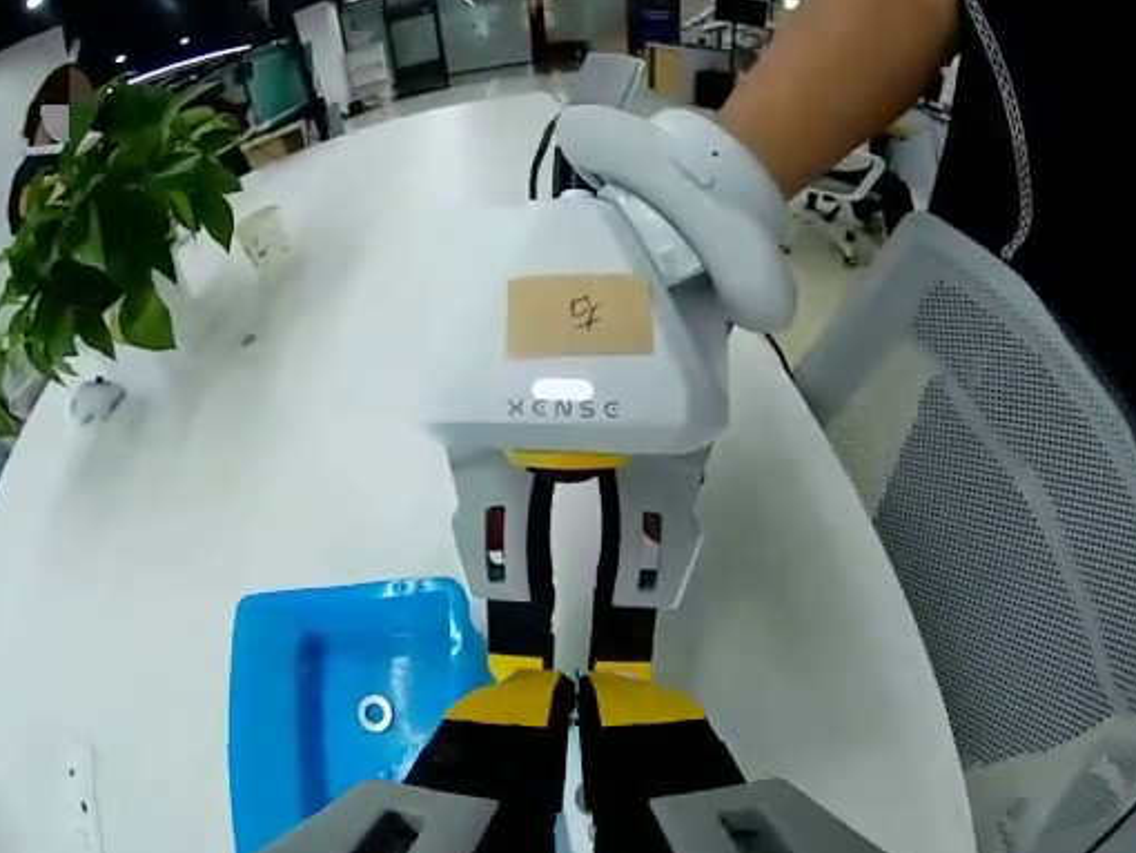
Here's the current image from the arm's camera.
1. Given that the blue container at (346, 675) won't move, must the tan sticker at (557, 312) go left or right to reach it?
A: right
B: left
B
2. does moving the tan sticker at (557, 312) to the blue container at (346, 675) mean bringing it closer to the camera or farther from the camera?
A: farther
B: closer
A
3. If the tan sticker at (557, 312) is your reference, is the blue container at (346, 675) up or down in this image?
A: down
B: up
A
